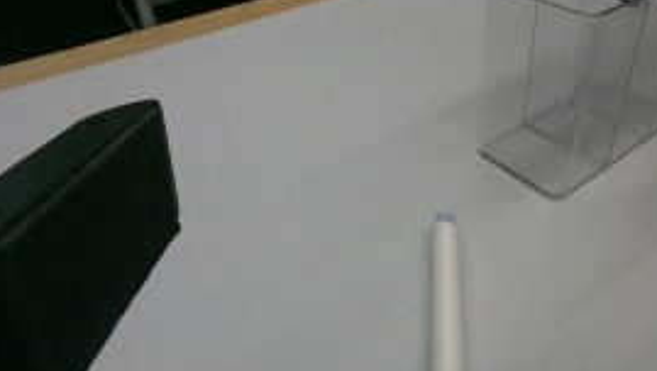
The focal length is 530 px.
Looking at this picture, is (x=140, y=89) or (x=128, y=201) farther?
(x=140, y=89)

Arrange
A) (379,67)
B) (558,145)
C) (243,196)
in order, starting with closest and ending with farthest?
(558,145) → (243,196) → (379,67)

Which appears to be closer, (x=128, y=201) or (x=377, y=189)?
(x=128, y=201)

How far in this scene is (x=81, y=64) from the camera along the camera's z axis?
50.2cm

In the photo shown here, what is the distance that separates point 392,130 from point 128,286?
0.879 ft

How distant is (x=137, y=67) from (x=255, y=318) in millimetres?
283

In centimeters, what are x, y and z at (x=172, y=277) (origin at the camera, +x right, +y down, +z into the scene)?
(-7.4, 4.3, 26.7)

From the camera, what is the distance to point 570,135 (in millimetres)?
245

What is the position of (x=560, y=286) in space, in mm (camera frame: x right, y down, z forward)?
(103, 45, 229)

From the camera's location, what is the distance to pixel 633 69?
0.789ft

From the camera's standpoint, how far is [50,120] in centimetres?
39.4

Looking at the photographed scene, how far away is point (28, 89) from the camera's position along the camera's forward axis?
43.7cm

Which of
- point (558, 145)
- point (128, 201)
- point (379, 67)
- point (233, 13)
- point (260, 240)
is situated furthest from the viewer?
point (233, 13)

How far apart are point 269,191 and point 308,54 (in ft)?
0.546

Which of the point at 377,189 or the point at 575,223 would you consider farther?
the point at 377,189

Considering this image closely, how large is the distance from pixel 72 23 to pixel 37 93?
1.801 m

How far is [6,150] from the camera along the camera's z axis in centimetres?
37.1

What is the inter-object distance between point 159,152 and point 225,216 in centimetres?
20.9

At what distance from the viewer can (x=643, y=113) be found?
0.274 m

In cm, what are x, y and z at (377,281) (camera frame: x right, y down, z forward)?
(2.3, 4.4, 24.7)

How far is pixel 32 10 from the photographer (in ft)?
6.350

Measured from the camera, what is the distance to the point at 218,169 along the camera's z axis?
328 mm

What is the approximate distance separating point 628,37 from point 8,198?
242mm
